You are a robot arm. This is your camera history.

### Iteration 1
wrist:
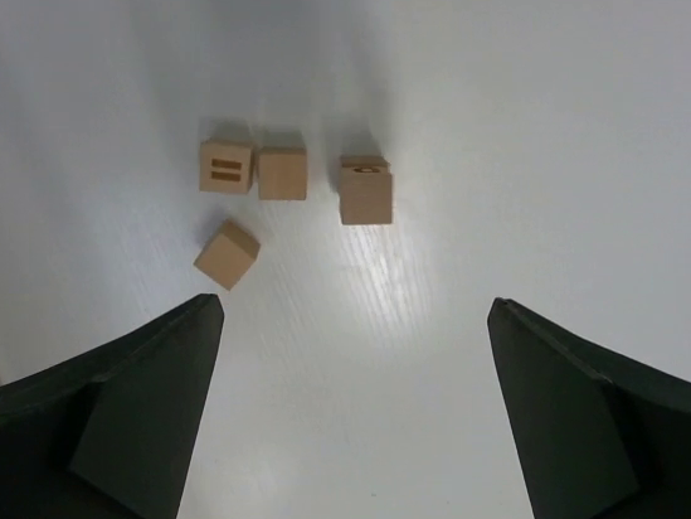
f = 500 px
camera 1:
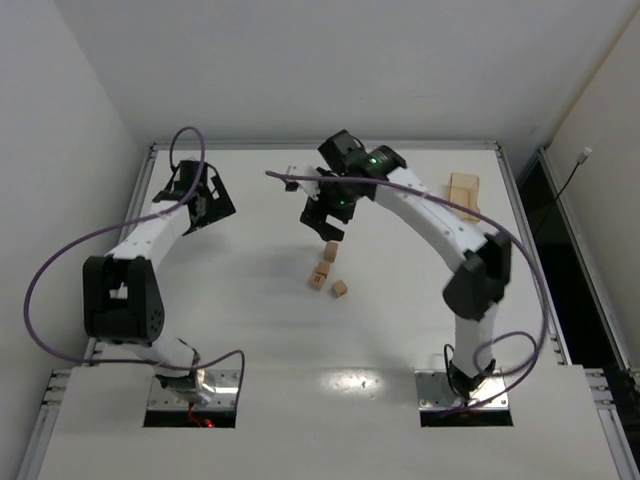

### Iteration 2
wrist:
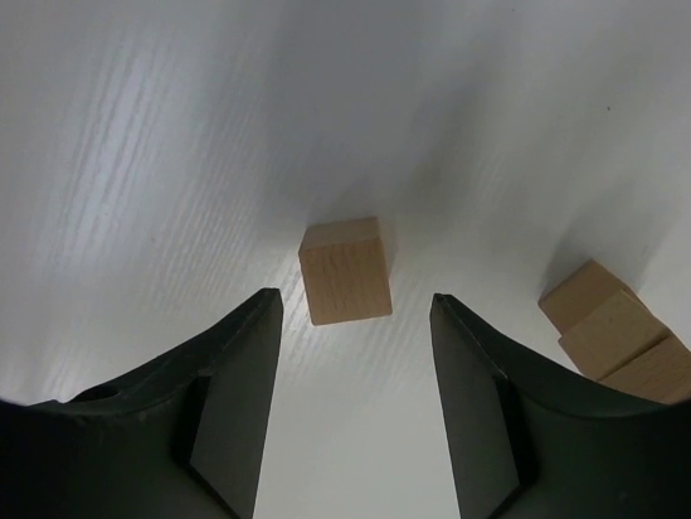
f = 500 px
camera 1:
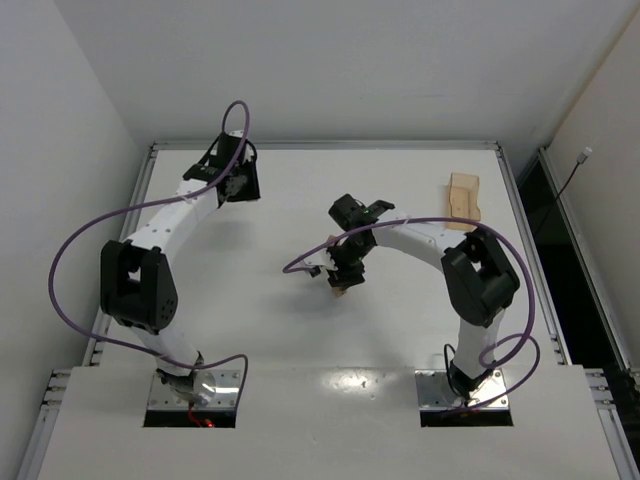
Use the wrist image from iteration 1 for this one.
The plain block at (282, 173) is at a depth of 12.0 inches.
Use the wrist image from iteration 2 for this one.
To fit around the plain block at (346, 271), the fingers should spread 1.1 inches.
